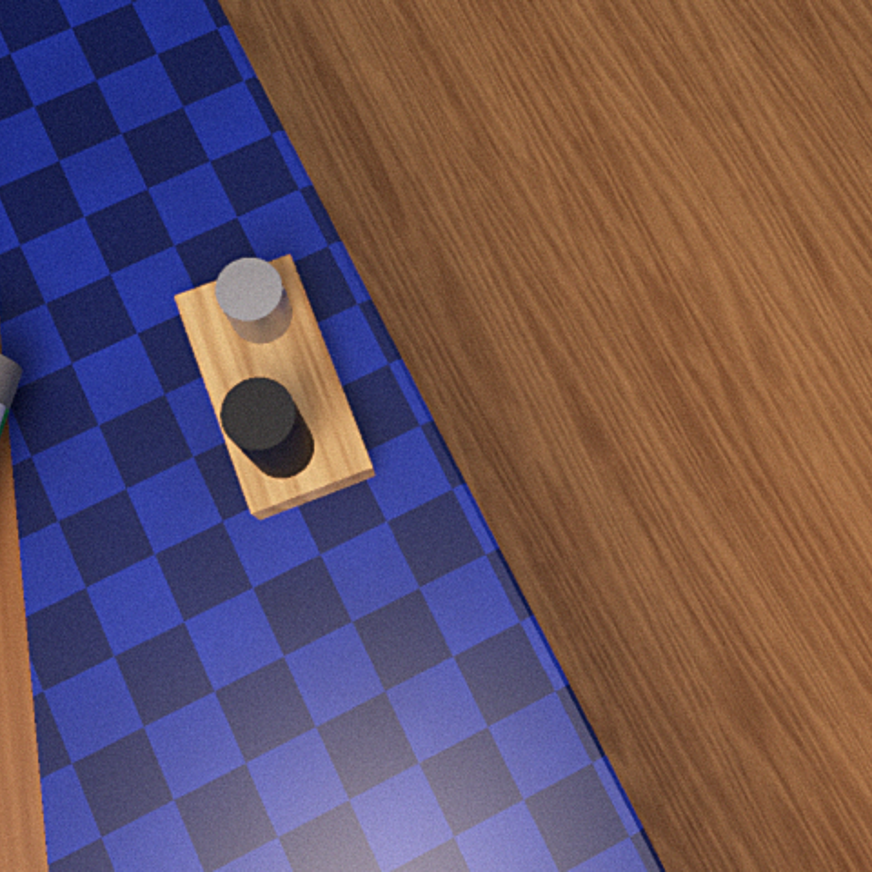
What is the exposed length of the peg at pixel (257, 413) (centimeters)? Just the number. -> 5
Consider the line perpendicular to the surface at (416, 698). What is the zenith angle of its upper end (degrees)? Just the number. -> 0
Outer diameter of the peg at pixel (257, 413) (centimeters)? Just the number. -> 2
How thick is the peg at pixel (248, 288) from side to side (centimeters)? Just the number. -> 2
